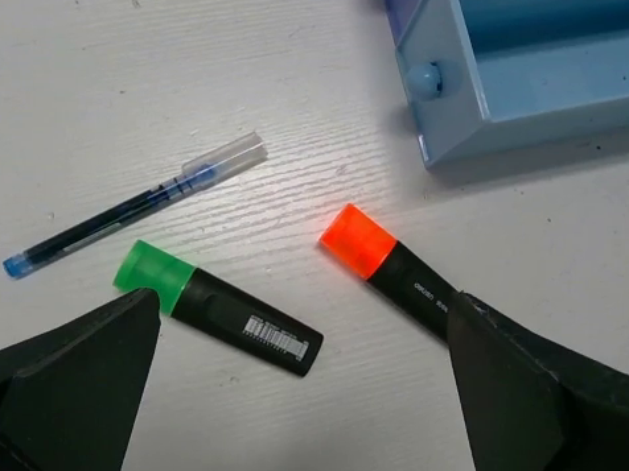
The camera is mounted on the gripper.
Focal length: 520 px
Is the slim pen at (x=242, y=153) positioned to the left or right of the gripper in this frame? left
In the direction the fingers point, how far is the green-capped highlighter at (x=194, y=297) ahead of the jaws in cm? 5.6
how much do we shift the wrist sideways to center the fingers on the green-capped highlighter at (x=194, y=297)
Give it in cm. left 5.5
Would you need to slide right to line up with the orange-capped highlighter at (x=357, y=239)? yes
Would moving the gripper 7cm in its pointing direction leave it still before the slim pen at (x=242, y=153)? yes
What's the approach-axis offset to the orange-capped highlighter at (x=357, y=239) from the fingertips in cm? 8.7
